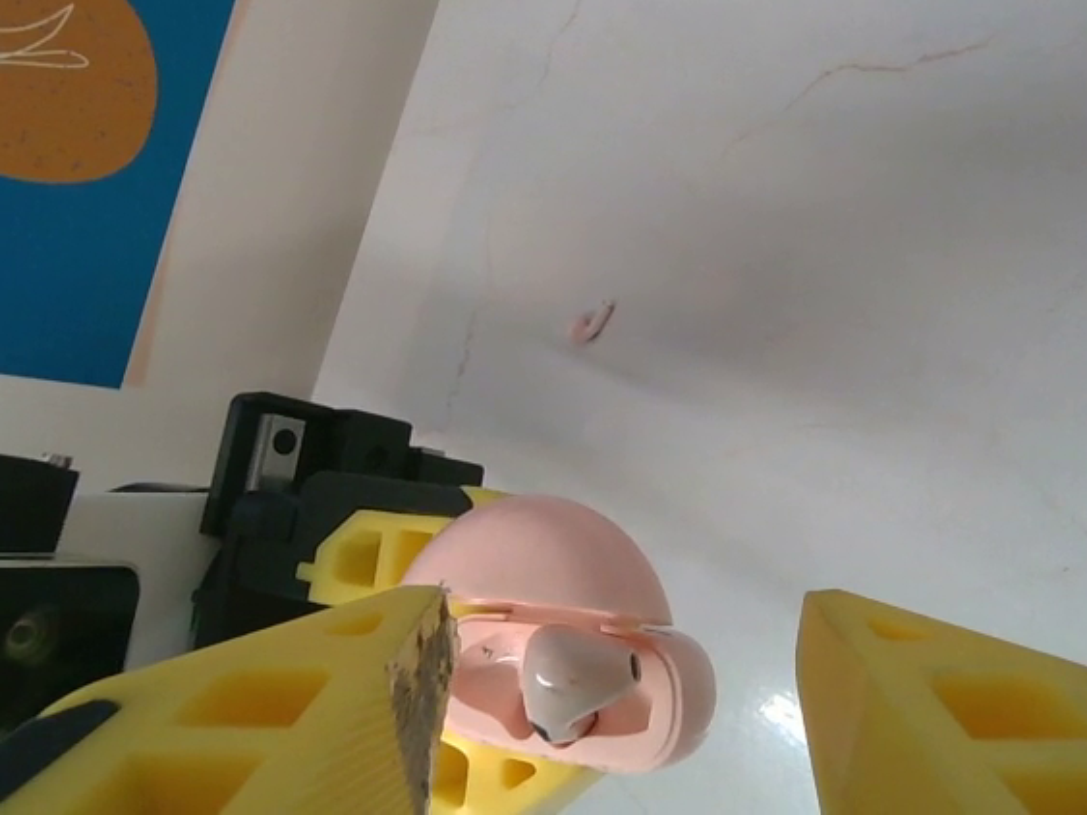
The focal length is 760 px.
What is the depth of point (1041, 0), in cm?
29.5
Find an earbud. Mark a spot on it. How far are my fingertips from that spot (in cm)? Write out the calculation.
Where the fingertips would meet: pixel (625, 622), depth ≈ 9.4 cm
Earbud: pixel (576, 671), depth ≈ 10.5 cm
Forward = object depth - fingertip depth = 10.5 - 9.4 = 1.1 cm
Right of the fingertips ≈ -0.7 cm
Down from the fingertips ≈ 1.1 cm
Total distance = √(forward² + right² + down²) = √(1.1² + (-0.7)² + 1.1²) = 1.7 cm
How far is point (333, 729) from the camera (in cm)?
6.0
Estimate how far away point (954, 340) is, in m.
0.29
